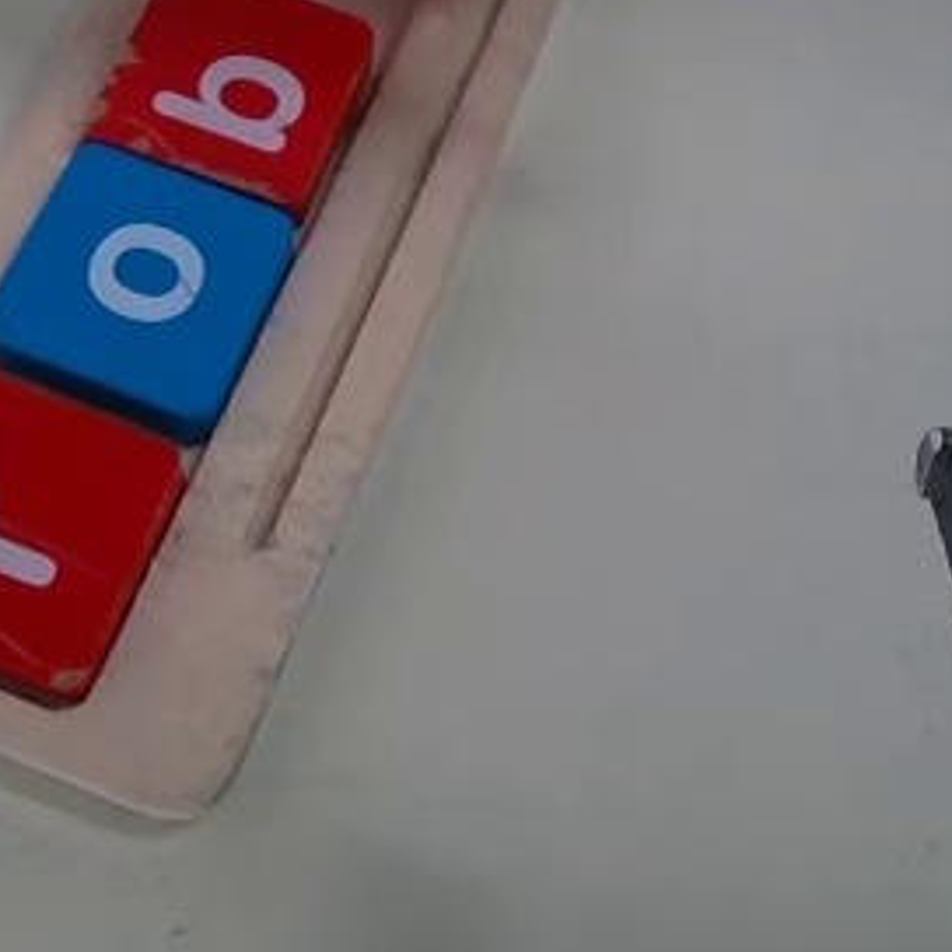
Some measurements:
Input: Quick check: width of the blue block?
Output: about 3.0 cm
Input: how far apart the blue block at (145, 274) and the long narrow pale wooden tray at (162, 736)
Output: about 5.6 cm
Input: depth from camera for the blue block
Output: about 16.9 cm
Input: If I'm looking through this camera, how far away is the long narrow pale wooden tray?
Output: about 14.6 cm
